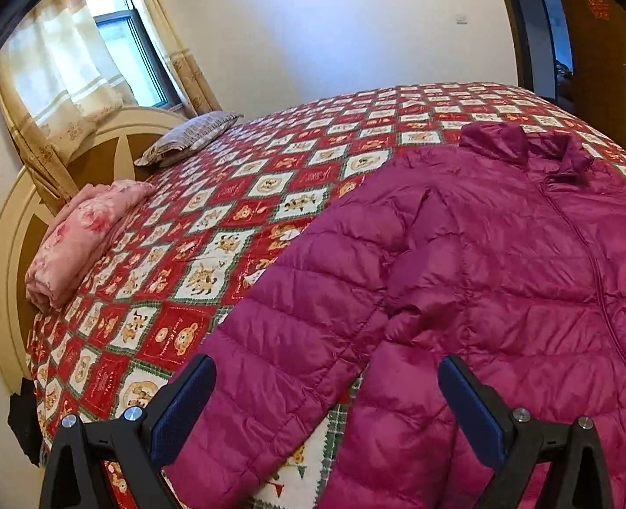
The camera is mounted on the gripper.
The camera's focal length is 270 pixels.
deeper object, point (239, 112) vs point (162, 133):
point (239, 112)
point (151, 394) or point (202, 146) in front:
point (151, 394)
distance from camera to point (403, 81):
1.71 m
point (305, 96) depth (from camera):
1.95 m
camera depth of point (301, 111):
1.11 m
